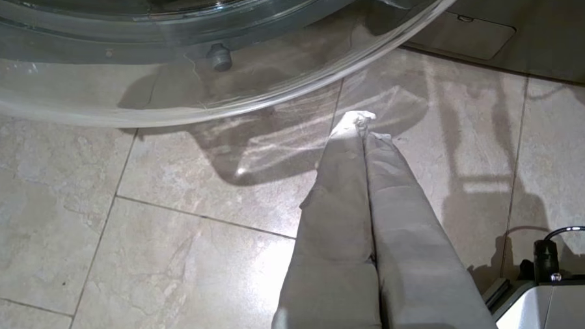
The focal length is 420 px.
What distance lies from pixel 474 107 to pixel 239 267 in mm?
506

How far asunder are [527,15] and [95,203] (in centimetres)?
75.4

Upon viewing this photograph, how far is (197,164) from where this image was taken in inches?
29.88

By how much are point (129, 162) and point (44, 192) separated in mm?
151

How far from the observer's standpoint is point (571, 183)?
0.713 metres

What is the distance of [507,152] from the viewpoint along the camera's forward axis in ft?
2.407

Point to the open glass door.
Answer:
(166, 2)

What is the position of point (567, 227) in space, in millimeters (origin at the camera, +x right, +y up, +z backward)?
(474, -109, -697)

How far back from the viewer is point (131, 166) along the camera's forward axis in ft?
2.503

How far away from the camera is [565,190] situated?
712 millimetres

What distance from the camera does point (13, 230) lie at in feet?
2.463

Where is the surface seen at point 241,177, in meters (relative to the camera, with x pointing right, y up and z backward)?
(-0.088, -0.024, -0.750)

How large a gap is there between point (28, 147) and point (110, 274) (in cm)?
27.5

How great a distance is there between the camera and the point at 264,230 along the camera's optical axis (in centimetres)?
72.7

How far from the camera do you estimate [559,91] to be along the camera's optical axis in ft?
2.468
